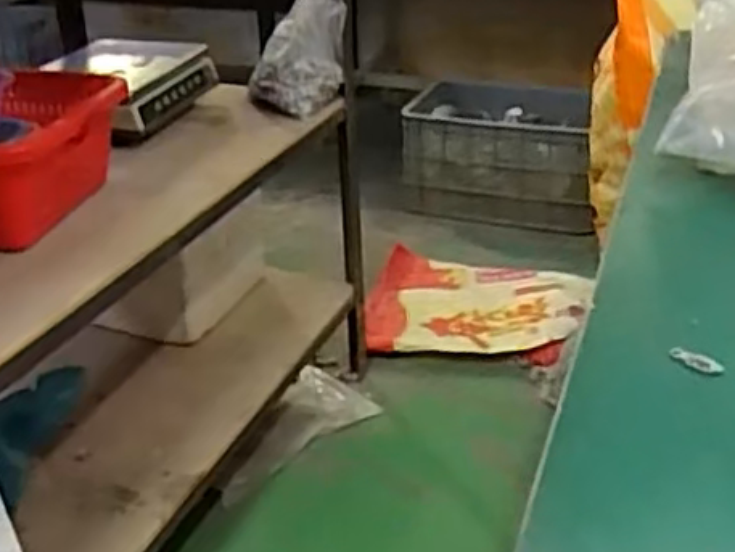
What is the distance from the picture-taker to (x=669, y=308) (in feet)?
2.395

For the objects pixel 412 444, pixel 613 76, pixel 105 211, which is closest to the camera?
pixel 105 211

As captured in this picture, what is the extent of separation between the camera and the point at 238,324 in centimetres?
168.6

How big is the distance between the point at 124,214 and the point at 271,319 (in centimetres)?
53.0

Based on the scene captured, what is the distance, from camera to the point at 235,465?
173.8 centimetres

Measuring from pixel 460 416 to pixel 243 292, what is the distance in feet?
1.560

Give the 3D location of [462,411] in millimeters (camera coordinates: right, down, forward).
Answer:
(177, 254, 1857)

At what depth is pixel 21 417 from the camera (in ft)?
4.065

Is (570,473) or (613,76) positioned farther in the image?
(613,76)

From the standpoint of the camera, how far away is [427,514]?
1.599 m

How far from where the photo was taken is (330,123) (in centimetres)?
156.5

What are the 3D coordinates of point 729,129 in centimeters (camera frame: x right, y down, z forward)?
(34.0, -14.0, 90.6)

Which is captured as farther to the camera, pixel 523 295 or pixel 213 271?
pixel 523 295

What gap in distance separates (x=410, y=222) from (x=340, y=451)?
2.847ft

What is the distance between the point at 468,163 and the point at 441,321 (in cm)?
53.5

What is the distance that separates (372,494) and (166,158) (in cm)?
66.9

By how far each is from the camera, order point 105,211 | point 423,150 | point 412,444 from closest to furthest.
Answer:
point 105,211 < point 412,444 < point 423,150

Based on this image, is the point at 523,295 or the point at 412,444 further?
the point at 523,295

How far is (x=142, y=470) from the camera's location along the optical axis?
138.8cm

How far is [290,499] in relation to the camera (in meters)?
1.635

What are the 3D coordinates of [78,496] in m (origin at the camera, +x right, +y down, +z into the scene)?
(-0.415, 0.312, 1.357)

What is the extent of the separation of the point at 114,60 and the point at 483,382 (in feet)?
3.111

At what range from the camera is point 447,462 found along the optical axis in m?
1.722
